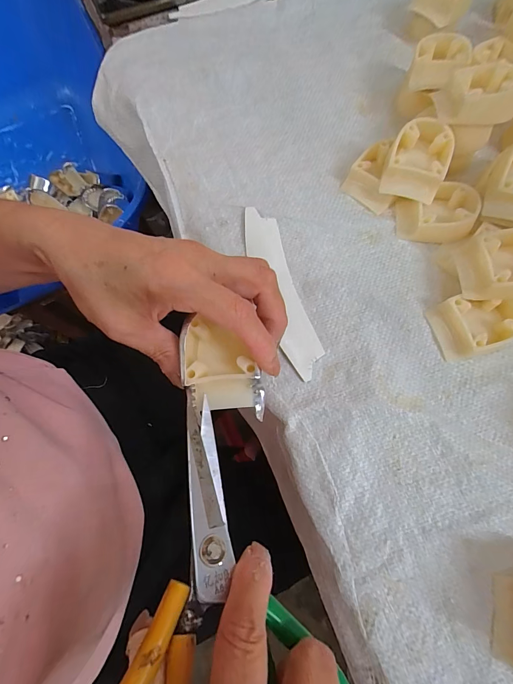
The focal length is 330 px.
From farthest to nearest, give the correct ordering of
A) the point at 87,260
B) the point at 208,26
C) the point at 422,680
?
the point at 208,26
the point at 422,680
the point at 87,260

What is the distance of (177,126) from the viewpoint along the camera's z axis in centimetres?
32.6

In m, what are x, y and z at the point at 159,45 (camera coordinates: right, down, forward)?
(-0.104, -0.319, 0.354)

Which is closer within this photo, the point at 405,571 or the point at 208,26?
the point at 405,571

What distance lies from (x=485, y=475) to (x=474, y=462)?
0.010m

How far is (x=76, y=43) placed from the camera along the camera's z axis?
0.577 meters

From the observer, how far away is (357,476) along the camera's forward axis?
232 mm

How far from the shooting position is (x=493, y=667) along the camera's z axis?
199mm

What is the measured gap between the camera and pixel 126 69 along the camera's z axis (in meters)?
0.347

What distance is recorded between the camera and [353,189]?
0.982ft

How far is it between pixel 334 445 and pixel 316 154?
10.61 inches

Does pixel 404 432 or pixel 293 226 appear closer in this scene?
pixel 404 432

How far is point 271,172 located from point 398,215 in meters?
0.123

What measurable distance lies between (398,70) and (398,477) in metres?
0.401

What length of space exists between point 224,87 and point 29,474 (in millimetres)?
387

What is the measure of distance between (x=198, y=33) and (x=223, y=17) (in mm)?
36

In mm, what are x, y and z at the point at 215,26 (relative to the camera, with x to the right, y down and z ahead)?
(-45, -344, 359)

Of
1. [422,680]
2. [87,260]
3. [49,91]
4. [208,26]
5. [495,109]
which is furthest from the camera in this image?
[49,91]

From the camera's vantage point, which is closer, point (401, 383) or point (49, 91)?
point (401, 383)

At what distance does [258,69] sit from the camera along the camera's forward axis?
1.136 ft

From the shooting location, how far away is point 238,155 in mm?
316

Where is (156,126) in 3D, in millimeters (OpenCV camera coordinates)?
(-100, -213, 326)

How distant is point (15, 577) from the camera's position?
177 mm
